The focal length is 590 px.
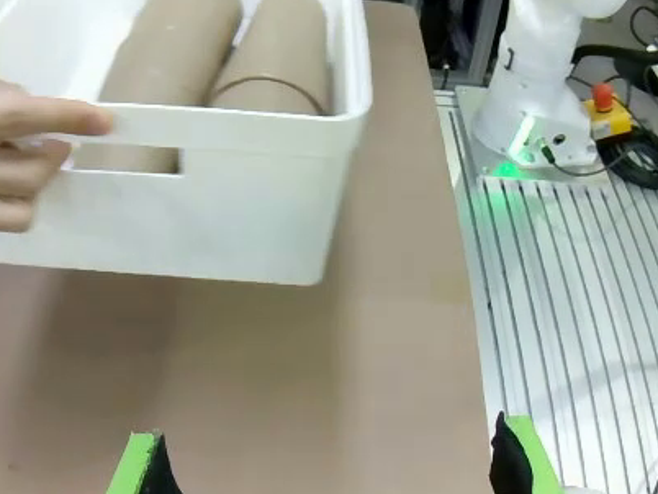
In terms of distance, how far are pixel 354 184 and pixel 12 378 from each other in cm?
42.4

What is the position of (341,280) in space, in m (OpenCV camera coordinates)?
(0.013, 0.033, 0.591)

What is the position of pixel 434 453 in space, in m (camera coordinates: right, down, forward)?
(0.092, 0.175, 0.481)

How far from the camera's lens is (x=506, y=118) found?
901 mm

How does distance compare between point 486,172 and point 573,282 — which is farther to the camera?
point 486,172

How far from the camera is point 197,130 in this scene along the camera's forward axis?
26.6cm

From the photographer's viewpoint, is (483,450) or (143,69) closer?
(143,69)

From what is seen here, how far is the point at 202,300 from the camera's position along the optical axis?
0.561 meters

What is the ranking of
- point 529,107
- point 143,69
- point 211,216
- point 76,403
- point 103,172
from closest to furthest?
point 103,172, point 211,216, point 143,69, point 76,403, point 529,107

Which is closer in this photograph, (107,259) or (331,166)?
(331,166)

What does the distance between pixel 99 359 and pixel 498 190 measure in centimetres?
64.2

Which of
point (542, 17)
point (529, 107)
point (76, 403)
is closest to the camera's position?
point (76, 403)

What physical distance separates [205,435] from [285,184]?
0.274 metres

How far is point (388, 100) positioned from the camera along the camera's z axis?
0.791 m

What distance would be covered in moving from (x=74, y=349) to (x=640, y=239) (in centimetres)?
82.3

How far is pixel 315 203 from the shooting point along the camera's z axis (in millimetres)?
307

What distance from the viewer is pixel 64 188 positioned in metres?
0.288

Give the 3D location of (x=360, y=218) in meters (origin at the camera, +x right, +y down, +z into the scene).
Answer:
(0.035, -0.031, 0.647)

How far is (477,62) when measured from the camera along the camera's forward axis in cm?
212.8

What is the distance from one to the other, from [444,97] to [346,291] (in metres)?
0.590

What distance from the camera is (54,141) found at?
26.0 cm

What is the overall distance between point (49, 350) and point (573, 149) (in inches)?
32.52

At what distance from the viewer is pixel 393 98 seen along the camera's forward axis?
0.796 meters
